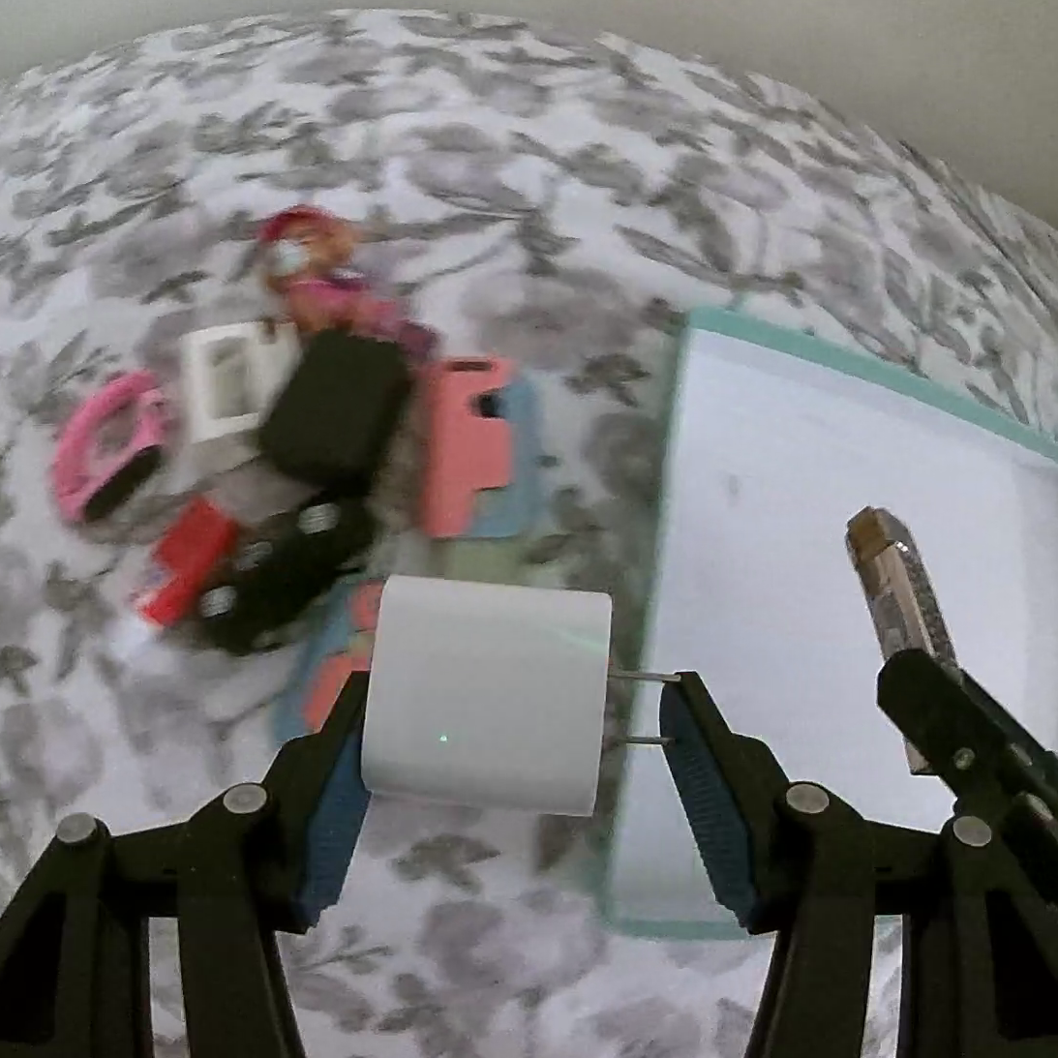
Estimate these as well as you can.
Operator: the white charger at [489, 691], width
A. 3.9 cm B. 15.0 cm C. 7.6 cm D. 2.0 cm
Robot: A. 3.9 cm
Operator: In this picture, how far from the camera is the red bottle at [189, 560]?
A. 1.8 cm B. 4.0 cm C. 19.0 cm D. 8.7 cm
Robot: C. 19.0 cm
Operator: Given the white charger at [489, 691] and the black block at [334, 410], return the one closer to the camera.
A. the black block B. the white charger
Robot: B. the white charger
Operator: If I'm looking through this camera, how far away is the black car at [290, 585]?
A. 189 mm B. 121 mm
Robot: A. 189 mm
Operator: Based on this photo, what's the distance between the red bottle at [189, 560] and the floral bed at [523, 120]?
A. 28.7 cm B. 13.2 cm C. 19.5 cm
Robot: A. 28.7 cm
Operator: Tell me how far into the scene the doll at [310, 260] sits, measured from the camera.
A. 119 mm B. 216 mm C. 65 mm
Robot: B. 216 mm
